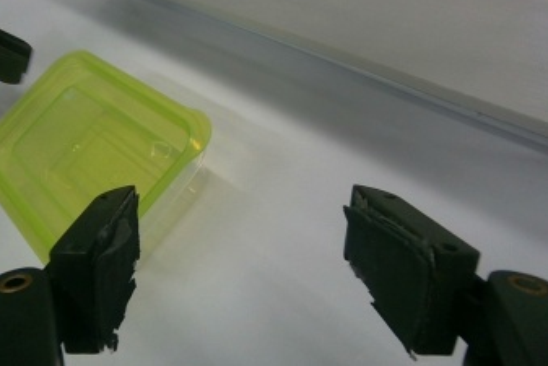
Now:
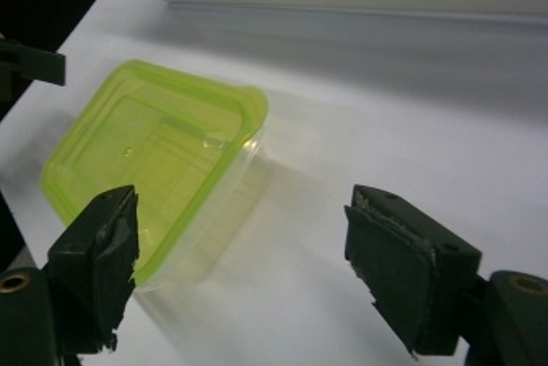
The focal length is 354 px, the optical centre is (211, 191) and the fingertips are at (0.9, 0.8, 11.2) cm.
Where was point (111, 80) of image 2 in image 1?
[57, 67]
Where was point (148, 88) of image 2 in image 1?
[95, 81]
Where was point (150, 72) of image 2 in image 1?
[99, 68]
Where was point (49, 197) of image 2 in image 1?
out of view
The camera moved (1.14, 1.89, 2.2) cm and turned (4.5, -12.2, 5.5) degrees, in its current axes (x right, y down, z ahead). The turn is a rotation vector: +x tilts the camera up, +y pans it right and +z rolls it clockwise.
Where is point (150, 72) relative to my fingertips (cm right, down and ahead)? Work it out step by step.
In image 1: (99, 68)
Lens distortion: small
Without the rotation = (99, 68) rotated by (-4.5, 12.2, -5.5) degrees = (170, 110)
Parallax in y = 110 − 72 = 38 px
Pixels from centre = 110 − 191 = -81 px
Depth = (focal length × move down − pixels from centre × move ahead) ÷ parallax = (354 × 1.89 − (-81) × 2.2) ÷ 38 = (669.06 − (-178.2)) ÷ 38 = 847.26 ÷ 38 = 22.3 cm
Right of the camera = (x − centre x) × depth ÷ focal length = (150 − 211) × 22.3 ÷ 354 = -3.8 cm
Down from the camera = (y − centre y) × depth ÷ focal length = (72 − 191) × 22.3 ÷ 354 = -7.5 cm
Offset = (right, down, depth) − fingertips = (-3.8, -7.5, 22.3) − (0.9, 0.8, 11.2) = (-4.7, -8.3, 11.1) cm
Between the fingers? no
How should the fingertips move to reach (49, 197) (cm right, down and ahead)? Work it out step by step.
In image 1: out of view, so can't triangulate
Depth ≈ 23.2 cm
Right of the camera = (x − centre x) × depth ÷ focal length = (49 − 211) × 23.2 ÷ 354 = -10.6 cm
Down from the camera = (y − centre y) × depth ÷ focal length = (197 − 191) × 23.2 ÷ 354 = 0.4 cm
Offset = (right, down, depth) − fingertips = (-10.6, 0.4, 23.2) − (0.9, 0.8, 11.2) = (-11.5, -0.4, 12.0) cm
Between the fingers? no
